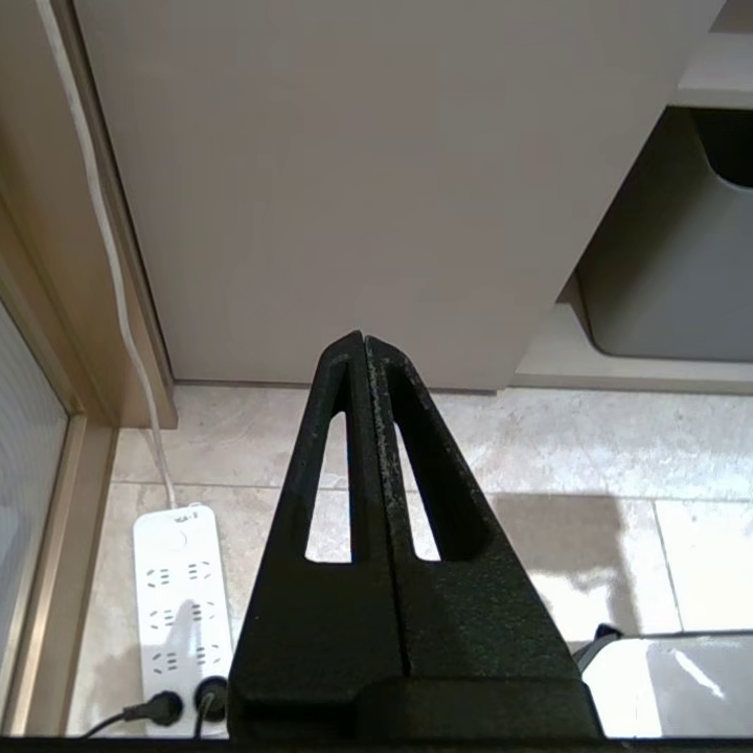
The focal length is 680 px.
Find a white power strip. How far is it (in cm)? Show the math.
Location: (180, 586)
Opposite edges: (139, 626), (229, 618)
Apparent size = √((229 - 139)² + (626 - 618)²) = 90 px
Real size ≈ 9.1 cm
Depth = focal length · real size / apparent size = 680 · 9.1 / 90 = 68.8 cm
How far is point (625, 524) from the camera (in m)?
0.781
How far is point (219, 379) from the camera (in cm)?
83.4
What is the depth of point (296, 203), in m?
0.563
